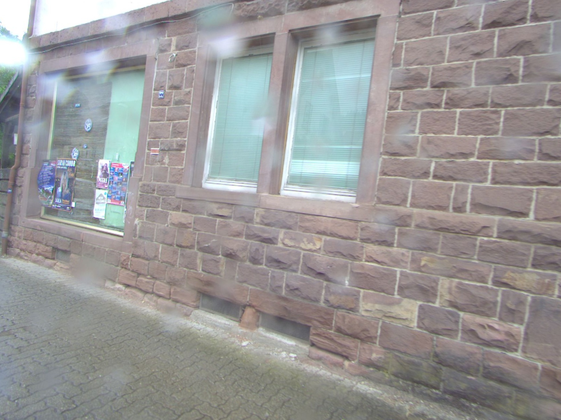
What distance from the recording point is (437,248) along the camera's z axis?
2.69 metres

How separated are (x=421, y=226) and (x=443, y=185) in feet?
1.17

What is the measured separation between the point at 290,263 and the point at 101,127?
13.1 feet

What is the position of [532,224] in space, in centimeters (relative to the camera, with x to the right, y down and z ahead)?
(177, 10, 242)

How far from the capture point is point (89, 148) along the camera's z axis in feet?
18.4

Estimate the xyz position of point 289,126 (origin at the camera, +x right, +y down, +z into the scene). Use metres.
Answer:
(0.10, -0.85, 3.69)

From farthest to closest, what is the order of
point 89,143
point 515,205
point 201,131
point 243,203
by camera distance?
point 89,143, point 201,131, point 243,203, point 515,205

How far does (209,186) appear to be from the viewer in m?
4.23

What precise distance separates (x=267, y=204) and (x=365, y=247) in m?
1.08

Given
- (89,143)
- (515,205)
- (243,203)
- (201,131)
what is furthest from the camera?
(89,143)

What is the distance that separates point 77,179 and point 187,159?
268cm

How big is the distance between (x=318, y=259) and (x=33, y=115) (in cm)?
580

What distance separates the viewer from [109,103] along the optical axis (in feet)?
17.7

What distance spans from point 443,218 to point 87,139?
5402mm

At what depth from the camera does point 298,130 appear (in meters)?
3.71

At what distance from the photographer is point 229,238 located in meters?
3.74

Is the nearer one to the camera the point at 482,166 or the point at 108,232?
the point at 482,166

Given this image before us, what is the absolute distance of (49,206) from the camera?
6.03 m

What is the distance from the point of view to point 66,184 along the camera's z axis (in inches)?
228

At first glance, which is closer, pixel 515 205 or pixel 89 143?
pixel 515 205

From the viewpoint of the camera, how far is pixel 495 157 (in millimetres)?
2566

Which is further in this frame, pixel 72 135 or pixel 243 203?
pixel 72 135

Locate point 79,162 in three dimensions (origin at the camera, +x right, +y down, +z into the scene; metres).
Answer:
(-3.28, -0.75, 5.67)
